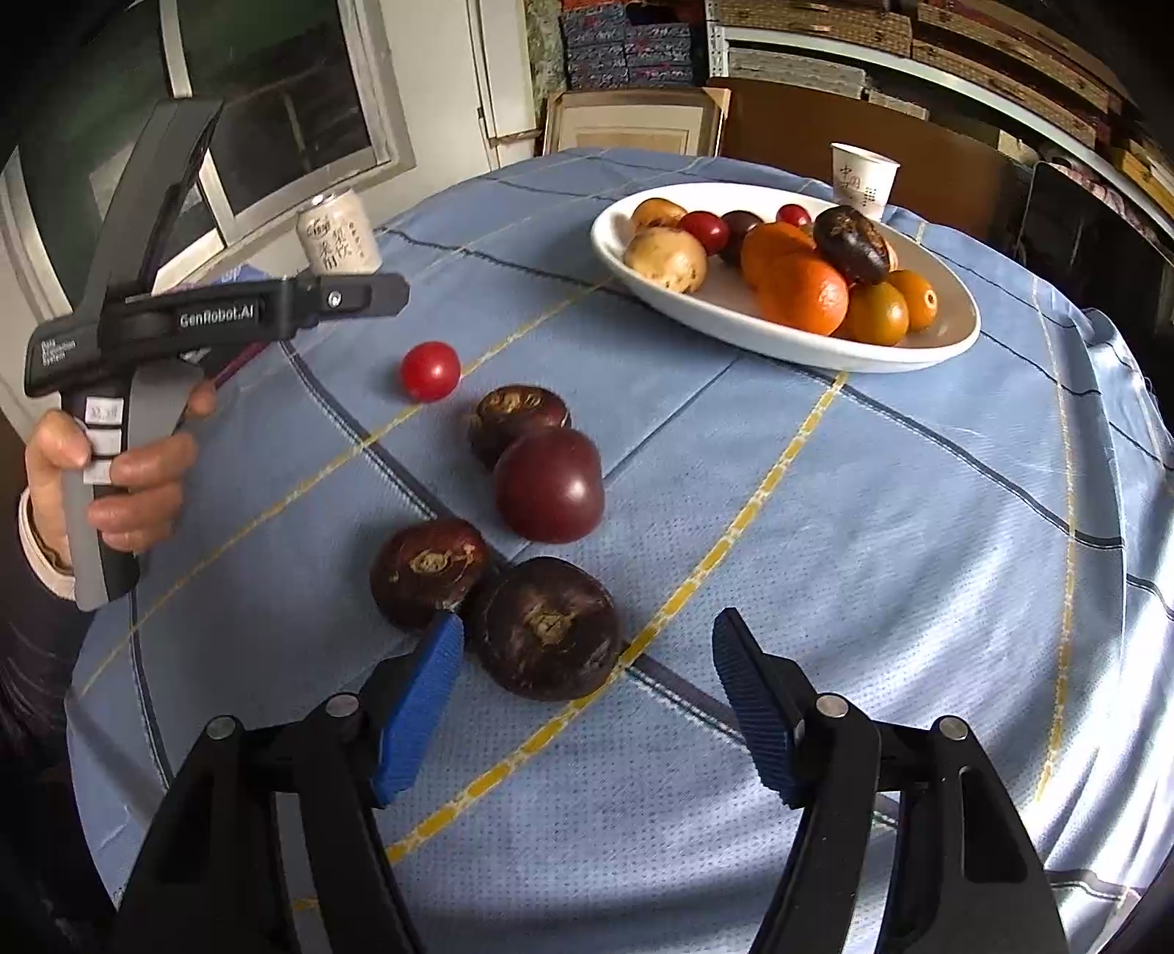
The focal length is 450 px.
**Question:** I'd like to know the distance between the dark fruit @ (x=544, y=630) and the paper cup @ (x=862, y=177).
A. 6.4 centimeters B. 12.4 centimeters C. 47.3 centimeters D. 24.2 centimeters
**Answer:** C. 47.3 centimeters

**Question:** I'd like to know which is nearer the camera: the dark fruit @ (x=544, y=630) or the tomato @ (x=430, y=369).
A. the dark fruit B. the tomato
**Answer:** A. the dark fruit

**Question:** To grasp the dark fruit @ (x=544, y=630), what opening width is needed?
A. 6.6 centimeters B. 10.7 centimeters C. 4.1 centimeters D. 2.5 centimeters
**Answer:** C. 4.1 centimeters

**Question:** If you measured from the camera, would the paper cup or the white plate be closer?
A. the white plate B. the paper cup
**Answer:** A. the white plate

